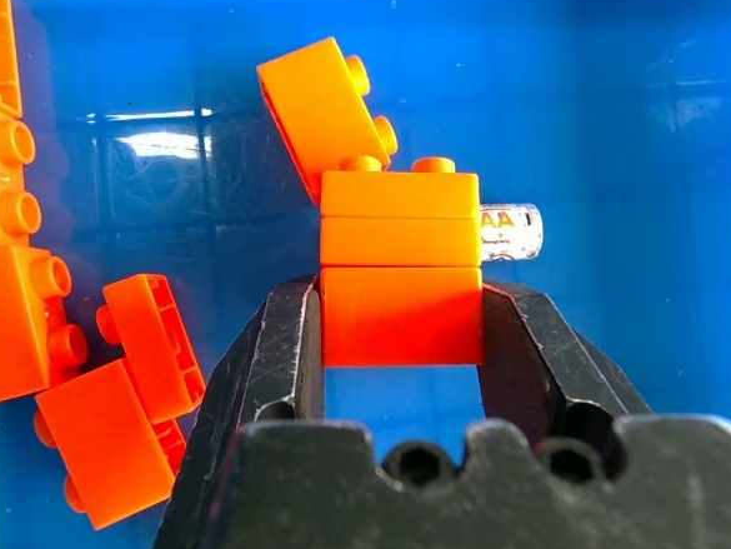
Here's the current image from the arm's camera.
the orange brick seen at (x=401, y=238)–the batteries seen at (x=512, y=233) distance ... 0.032 m.
deeper object, pixel (x=561, y=68) vs the batteries seen at (x=512, y=233) ... Pixel (x=561, y=68).
3D distance between pixel (x=399, y=86) and pixel (x=561, y=68) ... 0.049 m.
camera range to the orange brick seen at (x=401, y=238) ... 0.097 m.
pixel (x=333, y=354) observed depth ... 0.095 m.
far object pixel (x=310, y=0) vs pixel (x=437, y=215) ... Pixel (x=310, y=0).
depth at pixel (x=686, y=337) ... 0.144 m.
